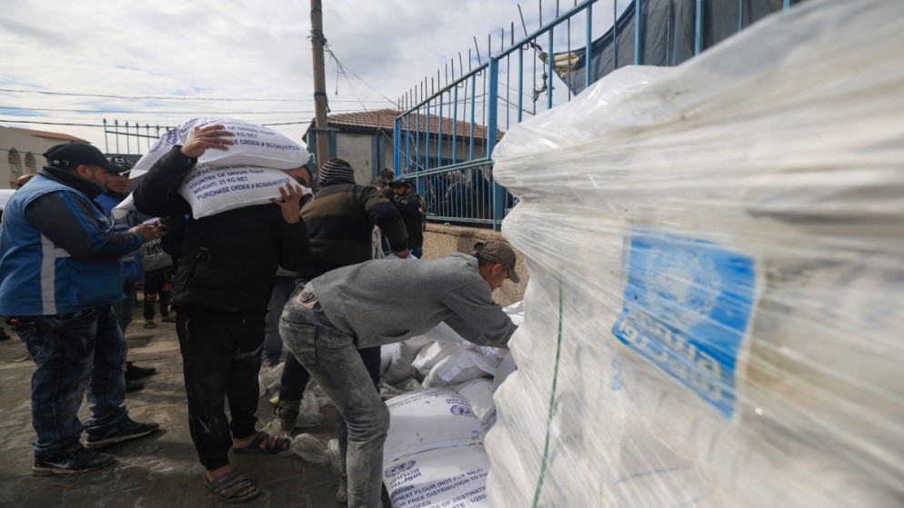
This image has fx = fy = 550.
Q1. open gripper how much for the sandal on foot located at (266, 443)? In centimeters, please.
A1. 12 centimetres

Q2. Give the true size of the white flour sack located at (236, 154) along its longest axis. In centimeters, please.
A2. 68 centimetres

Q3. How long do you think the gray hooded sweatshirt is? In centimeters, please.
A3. 74 centimetres

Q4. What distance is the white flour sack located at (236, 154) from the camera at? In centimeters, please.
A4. 238 centimetres

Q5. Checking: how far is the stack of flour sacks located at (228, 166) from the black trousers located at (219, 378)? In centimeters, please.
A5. 97 centimetres

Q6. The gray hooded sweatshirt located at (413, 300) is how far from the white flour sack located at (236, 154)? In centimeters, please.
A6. 100 centimetres

